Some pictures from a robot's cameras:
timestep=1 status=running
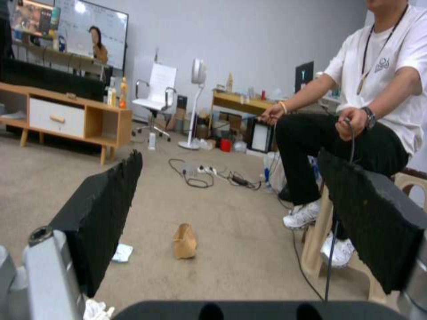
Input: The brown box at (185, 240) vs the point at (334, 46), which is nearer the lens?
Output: brown box at (185, 240)
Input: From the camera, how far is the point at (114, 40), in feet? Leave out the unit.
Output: 14.4
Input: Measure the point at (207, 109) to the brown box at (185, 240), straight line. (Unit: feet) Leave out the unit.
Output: 11.4
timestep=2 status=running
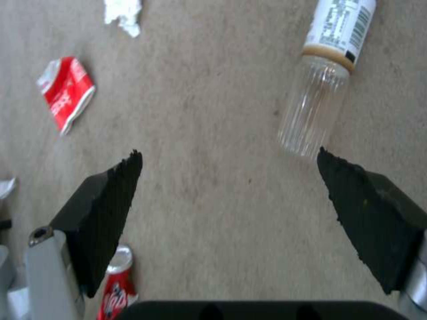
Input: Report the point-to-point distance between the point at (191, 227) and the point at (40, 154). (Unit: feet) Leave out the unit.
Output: 1.8
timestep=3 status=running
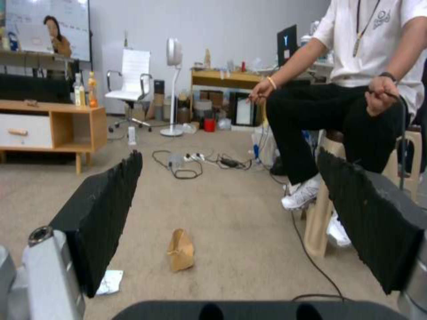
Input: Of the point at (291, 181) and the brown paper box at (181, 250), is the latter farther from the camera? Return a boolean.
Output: False
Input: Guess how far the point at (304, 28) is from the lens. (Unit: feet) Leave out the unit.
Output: 15.2
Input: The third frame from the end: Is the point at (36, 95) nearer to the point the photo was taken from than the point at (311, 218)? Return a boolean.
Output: False
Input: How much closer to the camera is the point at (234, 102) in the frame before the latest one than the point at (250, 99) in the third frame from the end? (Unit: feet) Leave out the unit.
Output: 12.0
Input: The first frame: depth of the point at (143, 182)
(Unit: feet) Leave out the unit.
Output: 5.6
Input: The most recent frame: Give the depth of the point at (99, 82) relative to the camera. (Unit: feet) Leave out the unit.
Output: 14.0
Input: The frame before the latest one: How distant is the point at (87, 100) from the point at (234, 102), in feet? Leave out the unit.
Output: 1.2
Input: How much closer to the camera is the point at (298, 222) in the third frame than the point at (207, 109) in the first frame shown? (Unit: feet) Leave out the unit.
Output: 9.9
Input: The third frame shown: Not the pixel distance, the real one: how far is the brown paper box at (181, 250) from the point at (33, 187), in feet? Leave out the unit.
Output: 3.8
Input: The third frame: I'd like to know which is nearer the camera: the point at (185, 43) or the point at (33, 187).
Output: point at (33, 187)
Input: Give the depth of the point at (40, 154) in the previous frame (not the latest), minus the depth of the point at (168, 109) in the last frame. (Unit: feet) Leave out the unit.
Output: -11.1
